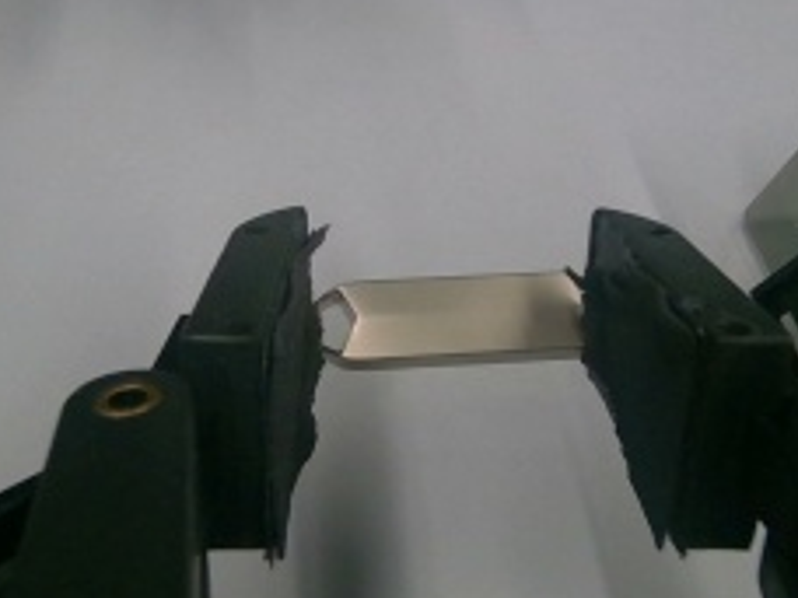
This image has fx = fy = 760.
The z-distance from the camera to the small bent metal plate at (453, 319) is nine centimetres.
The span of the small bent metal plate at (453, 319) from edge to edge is one centimetre.
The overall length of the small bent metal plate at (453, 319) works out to three centimetres.
